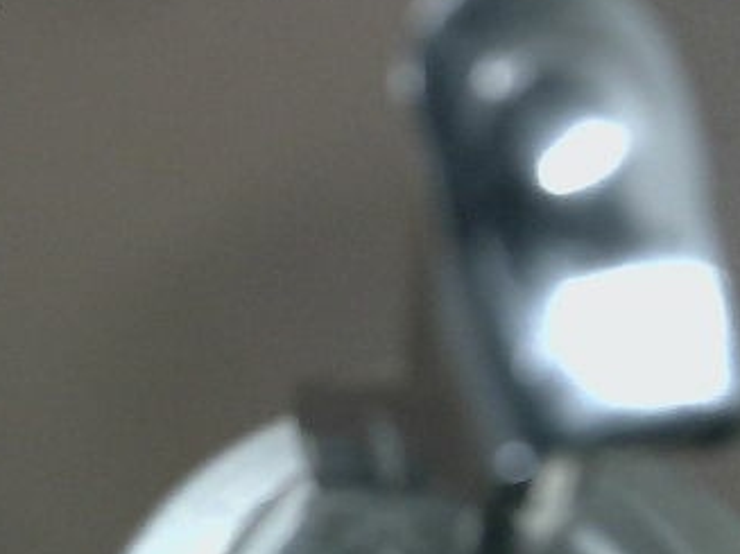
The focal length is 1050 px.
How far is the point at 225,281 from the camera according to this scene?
1.231 ft

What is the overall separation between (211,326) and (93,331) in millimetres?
43

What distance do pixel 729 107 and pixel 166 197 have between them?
0.670ft

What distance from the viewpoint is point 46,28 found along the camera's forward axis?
0.387 m

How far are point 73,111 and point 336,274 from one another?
0.375 ft

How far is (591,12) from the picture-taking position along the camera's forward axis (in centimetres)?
38.9

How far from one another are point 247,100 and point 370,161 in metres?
0.050

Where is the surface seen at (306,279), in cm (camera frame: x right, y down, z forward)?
(-2.3, 0.1, 37.6)

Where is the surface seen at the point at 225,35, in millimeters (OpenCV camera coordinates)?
(-53, -89, 387)

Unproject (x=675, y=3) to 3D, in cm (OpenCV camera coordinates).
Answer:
(10.9, -9.8, 39.0)

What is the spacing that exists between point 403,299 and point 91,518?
0.136 metres

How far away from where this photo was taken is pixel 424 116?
362 millimetres

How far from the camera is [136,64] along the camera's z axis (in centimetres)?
38.5

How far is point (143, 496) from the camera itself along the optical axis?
36.4 centimetres

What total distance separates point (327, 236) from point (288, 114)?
0.047 metres

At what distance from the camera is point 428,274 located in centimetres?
37.2

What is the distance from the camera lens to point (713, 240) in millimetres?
378

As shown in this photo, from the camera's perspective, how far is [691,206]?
1.214ft
